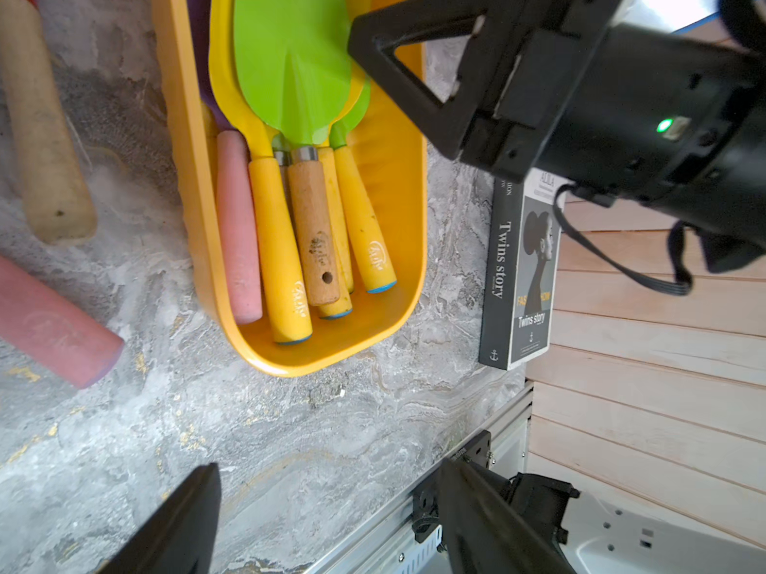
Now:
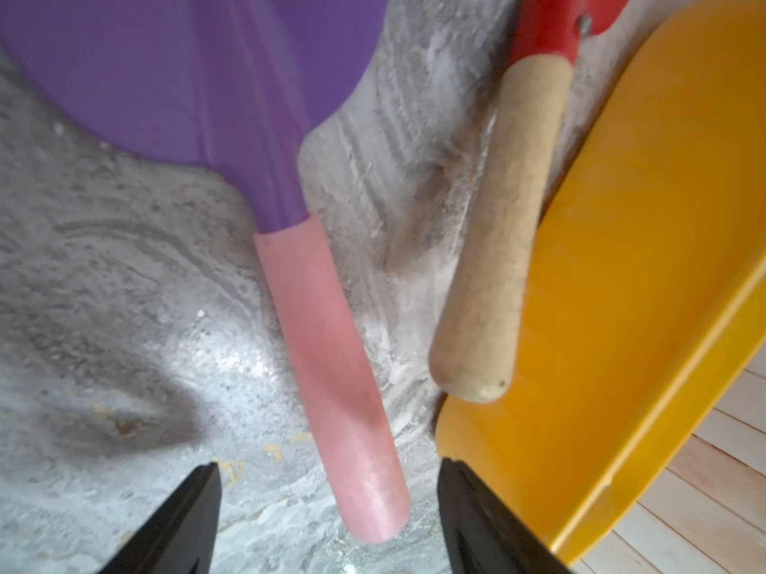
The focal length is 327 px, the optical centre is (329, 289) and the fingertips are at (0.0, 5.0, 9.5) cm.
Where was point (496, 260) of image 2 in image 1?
[20, 139]
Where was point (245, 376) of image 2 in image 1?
out of view
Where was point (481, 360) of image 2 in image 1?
[33, 205]
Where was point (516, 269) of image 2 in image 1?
[34, 136]
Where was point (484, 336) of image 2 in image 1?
[31, 190]
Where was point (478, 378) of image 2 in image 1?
[36, 217]
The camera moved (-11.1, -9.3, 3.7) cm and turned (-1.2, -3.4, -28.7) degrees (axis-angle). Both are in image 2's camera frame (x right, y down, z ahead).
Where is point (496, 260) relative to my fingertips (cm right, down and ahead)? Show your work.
Match in image 1: (20, 139)
Lens distortion: small
With the camera's turn undone = (20, 139) rotated by (1.2, 3.4, 28.7) degrees = (156, 16)
Shift in x = 156 - 496 = -340 px
Pixels from centre = 156 - 329 = -173 px
Depth = (focal length * move right - pixels from centre * move ahead) / shift = (327 * (-11.1) - (-173) * 3.7) / (-340) = (-3629.7 - (-640.1)) / (-340) = -2989.6 / (-340) = 8.8 cm
Right of the camera = (x - centre x) * depth / focal length = (496 - 329) * 8.8 / 327 = 4.5 cm
Down from the camera = (y - centre y) * depth / focal length = (260 - 289) * 8.8 / 327 = -0.8 cm
From the fingertips = (right, down, depth) - fingertips = (4.5, -0.8, 8.8) - (0.0, 5.0, 9.5) = (4.5, -5.8, -0.7) cm
Between the fingers? no
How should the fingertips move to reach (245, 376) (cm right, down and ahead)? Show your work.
Match in image 1: out of view, so can't triangulate
Estimated depth ~ 10.1 cm
Right of the camera ~ -2.6 cm
Down from the camera ~ 2.5 cm
From the fingertips = (right, down, depth) - fingertips = (-2.6, 2.5, 10.1) - (0.0, 5.0, 9.5) = (-2.6, -2.5, 0.6) cm
Between the fingers? no
